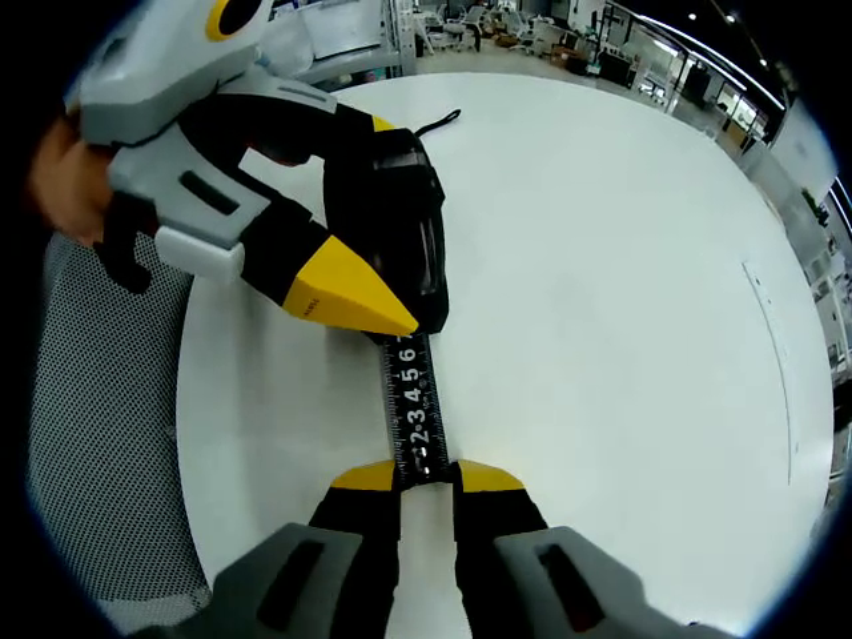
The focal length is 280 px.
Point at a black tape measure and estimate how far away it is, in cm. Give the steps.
Location: (416, 426)
Endpoints: (388, 414), (438, 408)
Size in the image = √((438 − 388)² + (414 − 408)²) = 50 px
True size ≈ 2.2 cm
Depth = focal length × true size / size in the image = 280 × 2.2 / 50 = 12.3 cm
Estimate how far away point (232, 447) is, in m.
0.126
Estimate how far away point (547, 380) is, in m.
0.137
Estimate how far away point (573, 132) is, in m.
0.237
